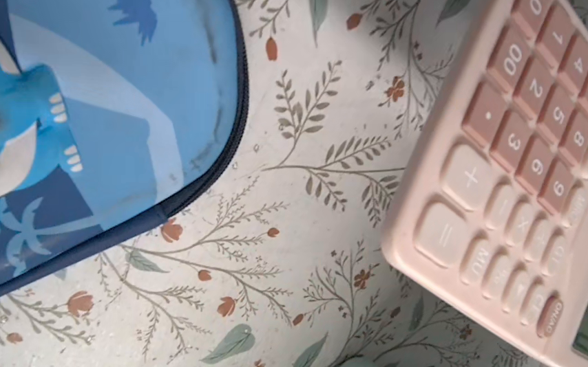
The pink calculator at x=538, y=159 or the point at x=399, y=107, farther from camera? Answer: The point at x=399, y=107.
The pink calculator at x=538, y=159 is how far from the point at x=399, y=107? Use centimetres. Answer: 11.9 cm.
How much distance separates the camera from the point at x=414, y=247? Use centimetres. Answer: 14.9 cm.
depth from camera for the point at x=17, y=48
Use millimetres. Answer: 144 mm.
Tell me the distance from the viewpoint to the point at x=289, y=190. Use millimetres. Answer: 255 mm.
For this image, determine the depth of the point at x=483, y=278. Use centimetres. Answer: 16.5 cm.
